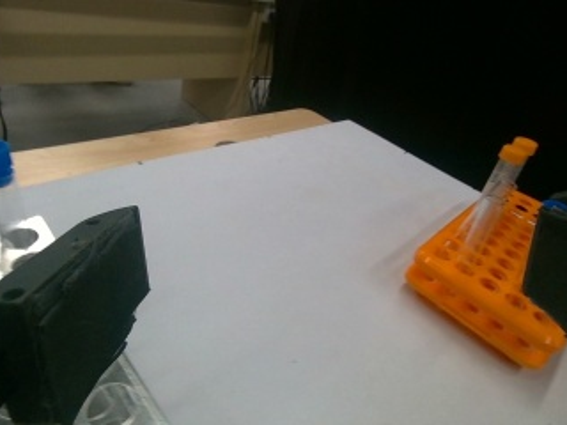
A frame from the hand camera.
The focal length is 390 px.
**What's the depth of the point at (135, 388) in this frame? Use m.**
0.234

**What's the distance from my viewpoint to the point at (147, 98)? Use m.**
2.254

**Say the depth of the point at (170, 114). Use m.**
2.133

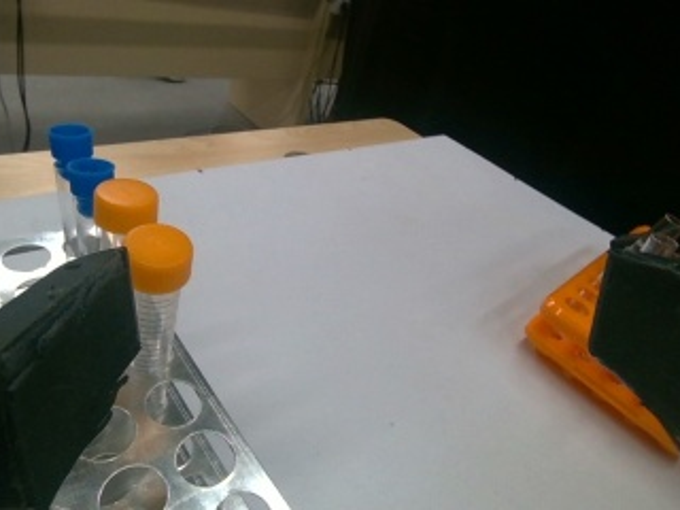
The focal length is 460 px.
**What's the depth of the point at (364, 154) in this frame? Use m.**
0.556

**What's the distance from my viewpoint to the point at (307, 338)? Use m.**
0.299

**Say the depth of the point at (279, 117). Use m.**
2.006

